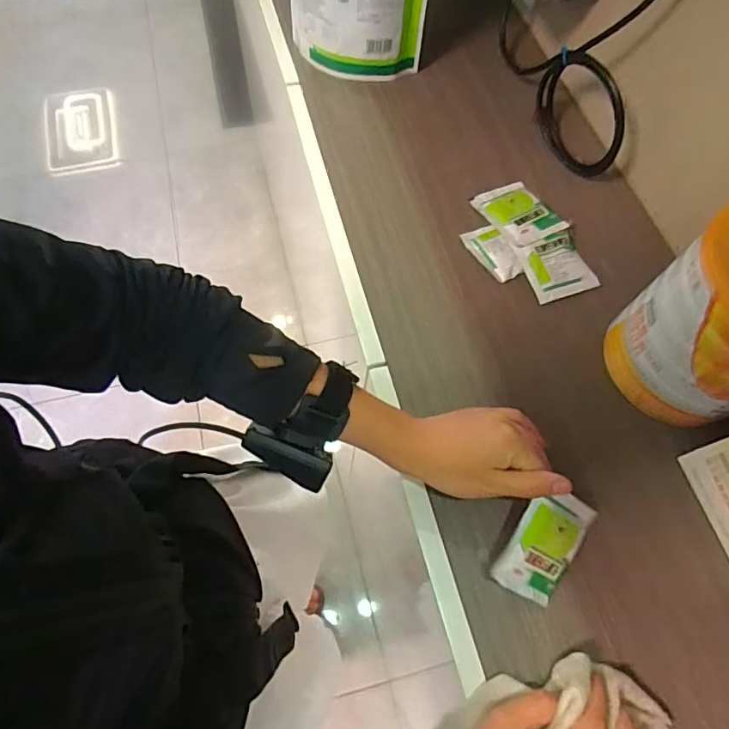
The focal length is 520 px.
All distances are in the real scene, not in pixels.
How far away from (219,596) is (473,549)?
0.662ft

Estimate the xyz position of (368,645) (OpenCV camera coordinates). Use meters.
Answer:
(0.004, 0.615, 1.199)

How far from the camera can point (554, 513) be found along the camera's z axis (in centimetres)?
40.3

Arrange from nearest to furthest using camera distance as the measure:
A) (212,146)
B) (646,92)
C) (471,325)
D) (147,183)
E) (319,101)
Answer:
(471,325) → (646,92) → (319,101) → (147,183) → (212,146)

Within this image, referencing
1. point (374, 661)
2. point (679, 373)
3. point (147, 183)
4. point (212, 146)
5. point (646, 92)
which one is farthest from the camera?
point (212, 146)

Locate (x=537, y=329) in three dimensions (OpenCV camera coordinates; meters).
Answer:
(0.165, -0.036, 0.511)

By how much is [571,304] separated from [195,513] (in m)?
0.393

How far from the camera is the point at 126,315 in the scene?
29.2 cm

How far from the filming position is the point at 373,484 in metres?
1.212

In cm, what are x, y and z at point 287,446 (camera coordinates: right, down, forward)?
(-5.9, 6.0, 39.3)

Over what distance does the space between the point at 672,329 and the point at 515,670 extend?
281 millimetres

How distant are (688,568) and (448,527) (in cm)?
19.2

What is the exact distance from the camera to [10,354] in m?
0.254

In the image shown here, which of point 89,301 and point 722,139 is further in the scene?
point 722,139

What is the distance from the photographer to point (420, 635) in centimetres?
116.0

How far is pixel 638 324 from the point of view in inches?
18.09

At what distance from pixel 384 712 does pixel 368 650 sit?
0.374 ft

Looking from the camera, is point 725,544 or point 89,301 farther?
point 725,544

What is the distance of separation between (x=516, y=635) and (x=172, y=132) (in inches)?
75.19

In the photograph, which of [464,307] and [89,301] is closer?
[89,301]

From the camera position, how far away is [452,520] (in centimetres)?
44.8

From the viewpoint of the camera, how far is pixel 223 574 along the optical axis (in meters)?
0.377

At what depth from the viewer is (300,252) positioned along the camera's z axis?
58.86 inches
